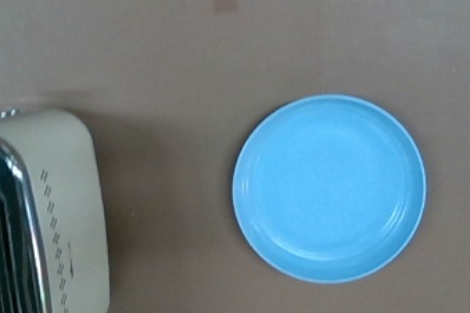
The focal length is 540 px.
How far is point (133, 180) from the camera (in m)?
0.58
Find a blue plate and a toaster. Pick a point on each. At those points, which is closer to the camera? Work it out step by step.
Blue plate: at (327, 193), depth ≈ 56.9 cm
Toaster: at (2, 187), depth ≈ 39.5 cm
Compare the depths: 39.5 < 56.9
Answer: toaster
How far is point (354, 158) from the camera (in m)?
0.56
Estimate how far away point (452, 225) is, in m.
0.58
